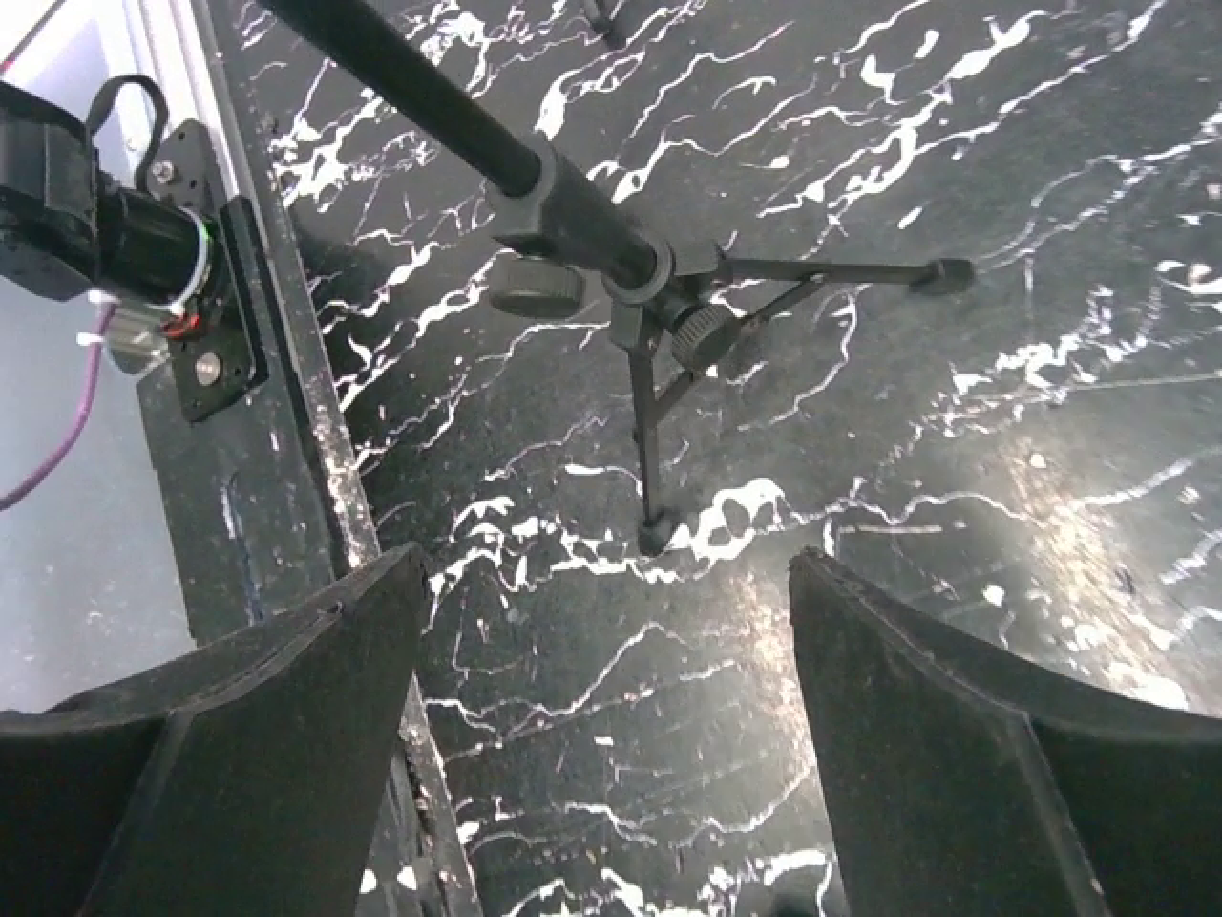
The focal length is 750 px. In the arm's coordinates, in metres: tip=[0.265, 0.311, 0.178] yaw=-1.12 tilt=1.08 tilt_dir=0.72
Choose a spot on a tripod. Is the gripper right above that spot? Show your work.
Tripod: at (640, 268)
Going straight down, the gripper lands at: (790, 573)
Error right in the image ≈ -0.012 m
Error up in the image ≈ 0.083 m
Image right, in the arm's axes = (cos(yaw), sin(yaw)) = (cos(-1.12), sin(-1.12)) = (0.436, -0.900)
Image up, in the arm's axes = (-sin(yaw), cos(yaw)) = (0.900, 0.436)
Move = error right × image right + error up × image up = -0.012 × (0.436, -0.900) + 0.083 × (0.900, 0.436) = (0.069, 0.047) m
New position = tip + move = (0.265, 0.311) + (0.069, 0.047) = (0.334, 0.358) m
Length of the move = √(0.069² + 0.047²) = 0.083 m
Lined up (within 0.02 m)? 0.083 ≥ 0.02, so no
